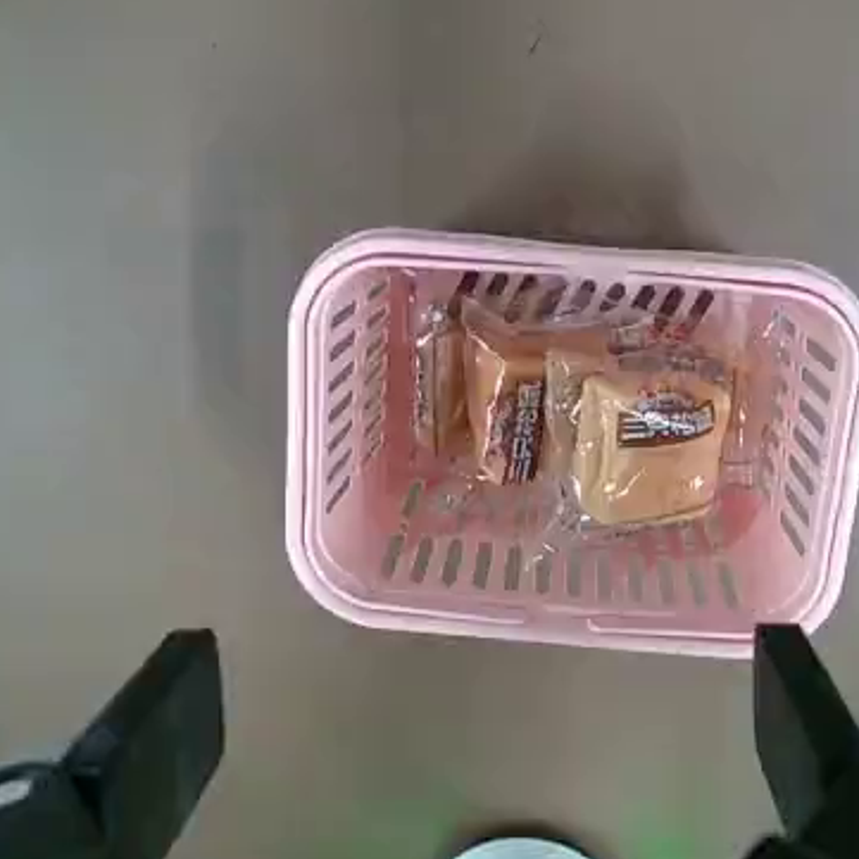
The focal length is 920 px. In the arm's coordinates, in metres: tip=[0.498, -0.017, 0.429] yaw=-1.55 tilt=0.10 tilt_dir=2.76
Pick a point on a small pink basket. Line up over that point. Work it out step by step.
Small pink basket: pixel (386, 553)
Going straight down, the gripper lands at: (560, 255)
Offset right in the image: about -0.093 m
Offset up in the image: about -0.150 m
Image right, in the arm's axes = (cos(yaw), sin(yaw)) = (cos(-1.55), sin(-1.55)) = (0.021, -1.000)
Image up, in the arm's axes = (-sin(yaw), cos(yaw)) = (1.000, 0.021)
Move = offset right * image right + offset up * image up = -0.093 * (0.021, -1.000) + (-0.150) * (1.000, 0.021) = (-0.152, 0.090) m
Goal = tip + move = (0.498, -0.017) + (-0.152, 0.090) = (0.346, 0.073) m
Length of the move = sqrt((-0.152)^2 + 0.090^2) = 0.177 m
Lined up to begin with (within 0.02 m)? 0.177 >= 0.02, so no
